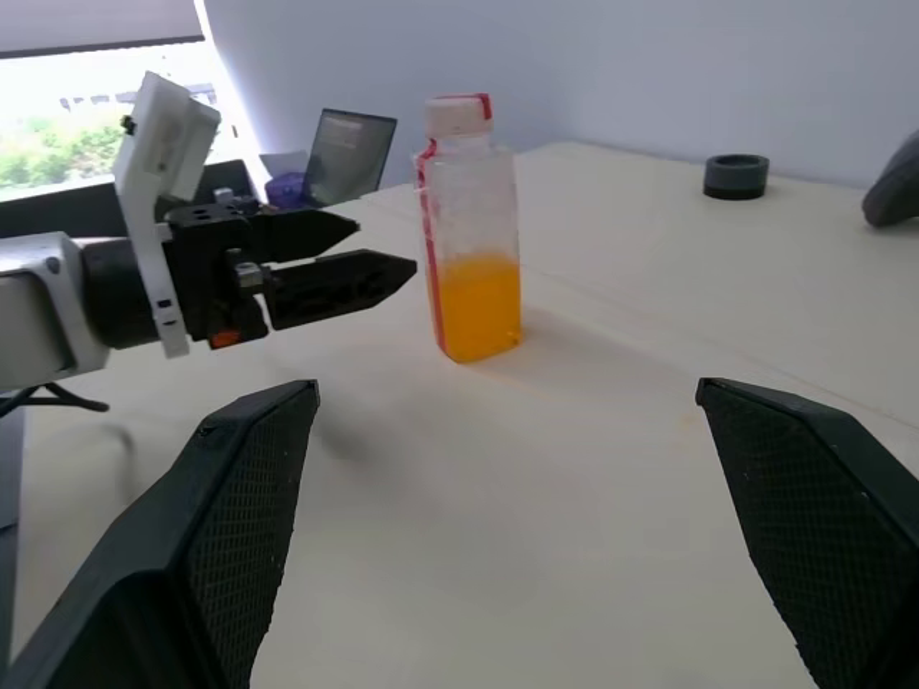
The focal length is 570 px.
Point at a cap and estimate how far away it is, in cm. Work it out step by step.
Pixel: (451, 115)
Edge pixels: (425, 118), (491, 112)
Size in the image = √((491 − 425)² + (118 − 112)²) = 66 px
Physical size ≈ 3.5 cm
Distance from the camera = focal length × physical size / size in the image = 570 × 3.5 / 66 = 30.2 cm
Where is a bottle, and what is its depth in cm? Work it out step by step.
Pixel: (467, 190)
Edge pixels: (457, 96), (483, 358)
Size in the image = √((483 − 457)² + (358 − 96)²) = 263 px
Physical size ≈ 15.8 cm
Distance from the camera = focal length × physical size / size in the image = 570 × 15.8 / 263 = 34.2 cm
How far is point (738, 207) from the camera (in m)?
0.57
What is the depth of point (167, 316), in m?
0.23
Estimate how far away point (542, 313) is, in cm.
41.7
